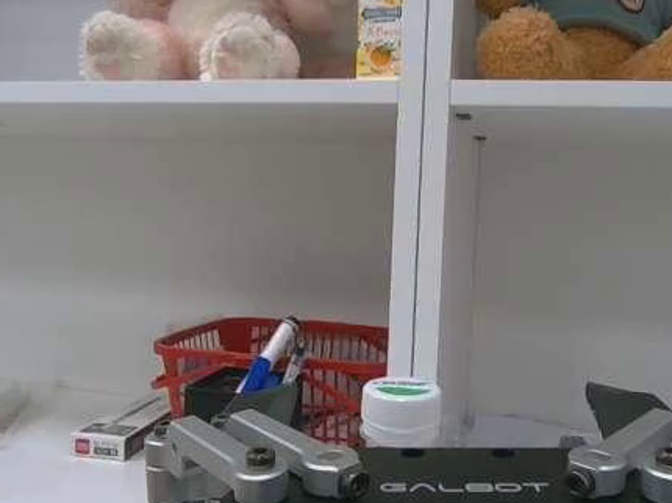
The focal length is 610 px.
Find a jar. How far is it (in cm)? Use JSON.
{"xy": [400, 411], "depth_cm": 23.3}
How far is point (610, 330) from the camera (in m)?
0.66
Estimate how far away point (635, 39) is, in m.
0.52
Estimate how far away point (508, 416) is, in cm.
68.7
